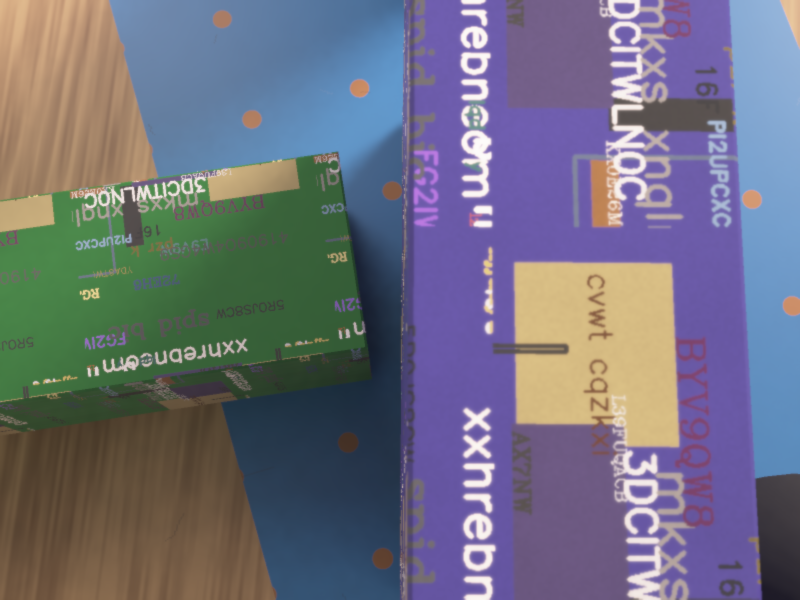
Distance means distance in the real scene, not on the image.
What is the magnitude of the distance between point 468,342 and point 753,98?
35.8 cm

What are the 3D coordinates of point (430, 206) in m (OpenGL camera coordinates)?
(0.005, 0.014, -0.185)

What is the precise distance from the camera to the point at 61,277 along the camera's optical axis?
0.408 m

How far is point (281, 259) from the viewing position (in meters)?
0.409

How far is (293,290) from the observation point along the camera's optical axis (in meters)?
0.407

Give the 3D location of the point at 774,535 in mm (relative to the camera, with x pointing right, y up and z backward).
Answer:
(79, -50, -255)

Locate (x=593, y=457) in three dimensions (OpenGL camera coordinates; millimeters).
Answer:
(28, -23, -177)

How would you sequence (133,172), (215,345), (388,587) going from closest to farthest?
(215,345), (388,587), (133,172)

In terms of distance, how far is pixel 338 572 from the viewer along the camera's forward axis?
45.9cm

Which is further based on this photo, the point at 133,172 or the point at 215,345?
the point at 133,172

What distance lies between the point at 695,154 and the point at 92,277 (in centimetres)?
26.7

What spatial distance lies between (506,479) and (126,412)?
308mm

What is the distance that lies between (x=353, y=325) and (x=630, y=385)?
0.758 feet

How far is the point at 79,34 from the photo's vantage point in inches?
19.85

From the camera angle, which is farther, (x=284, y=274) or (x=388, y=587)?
(x=388, y=587)

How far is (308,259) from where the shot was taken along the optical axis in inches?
16.11

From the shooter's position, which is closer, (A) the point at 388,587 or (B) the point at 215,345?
(B) the point at 215,345

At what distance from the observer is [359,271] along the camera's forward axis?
19.03 inches

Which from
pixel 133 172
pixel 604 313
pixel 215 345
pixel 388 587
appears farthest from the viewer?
pixel 133 172

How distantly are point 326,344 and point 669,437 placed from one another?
23.5 centimetres

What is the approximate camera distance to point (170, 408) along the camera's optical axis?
46.7 centimetres

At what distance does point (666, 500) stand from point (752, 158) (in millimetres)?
346

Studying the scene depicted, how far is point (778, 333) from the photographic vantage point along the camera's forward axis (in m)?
0.479
